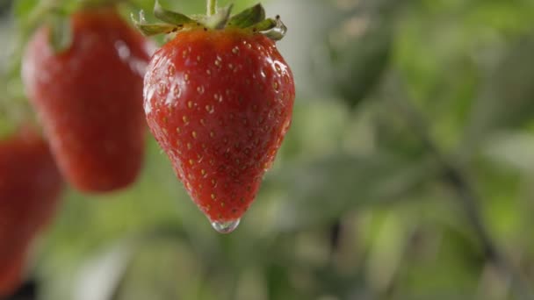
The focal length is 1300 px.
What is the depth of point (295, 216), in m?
0.36
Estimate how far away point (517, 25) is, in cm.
41.1
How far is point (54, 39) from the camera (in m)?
0.28
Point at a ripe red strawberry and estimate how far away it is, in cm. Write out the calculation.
Pixel: (92, 98)
Edge pixels: (82, 10), (101, 191)
Size in the image = √((101 - 82)² + (191 - 10)²) = 182 px
True size ≈ 4.0 cm
Depth = focal length × true size / size in the image = 1300 × 4.0 / 182 = 28.6 cm
